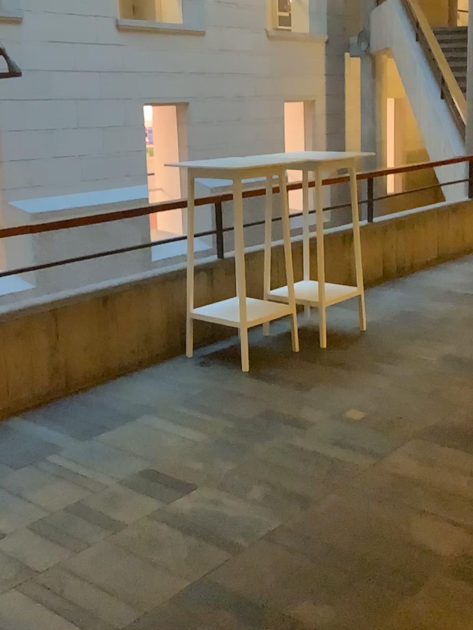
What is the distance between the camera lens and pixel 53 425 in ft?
13.5

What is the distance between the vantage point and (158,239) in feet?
15.7

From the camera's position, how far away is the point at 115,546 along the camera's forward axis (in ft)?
9.80

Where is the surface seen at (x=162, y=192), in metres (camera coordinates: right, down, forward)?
(-0.42, -0.70, 4.70)

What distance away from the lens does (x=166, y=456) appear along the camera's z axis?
3.71 meters

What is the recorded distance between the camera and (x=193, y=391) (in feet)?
14.9

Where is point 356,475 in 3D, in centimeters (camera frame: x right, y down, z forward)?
(49, 66, 343)

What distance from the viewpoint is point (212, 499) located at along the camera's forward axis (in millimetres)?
3296

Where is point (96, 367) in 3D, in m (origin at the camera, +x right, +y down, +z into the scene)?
(-0.78, 0.29, 4.71)

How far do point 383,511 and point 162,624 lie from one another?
0.98 m

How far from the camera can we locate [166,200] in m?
4.70

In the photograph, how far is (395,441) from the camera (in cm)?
374

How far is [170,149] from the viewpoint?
4.68 m
